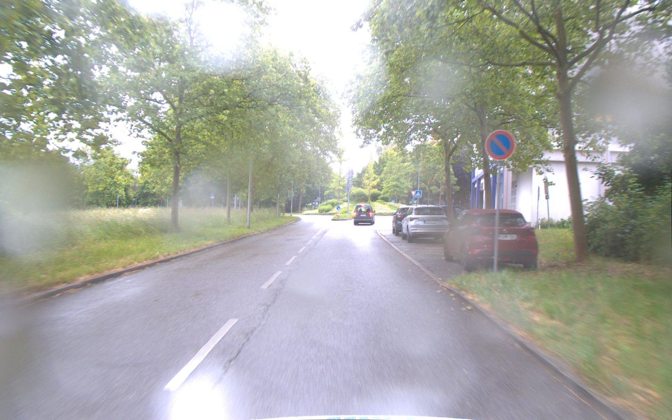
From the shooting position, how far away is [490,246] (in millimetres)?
13032

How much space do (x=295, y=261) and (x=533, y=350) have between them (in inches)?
414

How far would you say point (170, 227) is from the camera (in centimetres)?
2555

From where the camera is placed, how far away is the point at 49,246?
1552 cm

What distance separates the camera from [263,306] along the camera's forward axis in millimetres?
8834

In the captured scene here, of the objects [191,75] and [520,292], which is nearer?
[520,292]

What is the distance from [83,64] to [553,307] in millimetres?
12830

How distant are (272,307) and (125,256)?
8.17 meters

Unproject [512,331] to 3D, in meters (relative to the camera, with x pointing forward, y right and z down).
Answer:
(6.80, 2.06, 1.44)

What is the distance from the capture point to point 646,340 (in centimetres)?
560

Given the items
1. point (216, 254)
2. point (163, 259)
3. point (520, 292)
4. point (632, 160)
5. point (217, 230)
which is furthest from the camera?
point (217, 230)

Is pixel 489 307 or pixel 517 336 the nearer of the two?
pixel 517 336

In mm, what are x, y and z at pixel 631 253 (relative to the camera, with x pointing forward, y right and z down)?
(16752, 8584, 1320)

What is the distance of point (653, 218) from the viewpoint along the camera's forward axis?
50.4ft

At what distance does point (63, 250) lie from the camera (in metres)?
15.3

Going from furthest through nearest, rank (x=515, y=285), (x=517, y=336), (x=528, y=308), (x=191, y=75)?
(x=191, y=75) > (x=515, y=285) > (x=528, y=308) > (x=517, y=336)

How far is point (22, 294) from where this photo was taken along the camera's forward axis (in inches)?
351

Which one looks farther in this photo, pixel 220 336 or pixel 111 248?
pixel 111 248

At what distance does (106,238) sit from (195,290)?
10.4 meters

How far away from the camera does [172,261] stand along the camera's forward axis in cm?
1632

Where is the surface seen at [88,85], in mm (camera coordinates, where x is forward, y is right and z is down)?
(15102, -6779, -3077)

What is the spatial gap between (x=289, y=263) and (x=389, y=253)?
4.48m

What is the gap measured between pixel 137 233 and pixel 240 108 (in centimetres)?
865
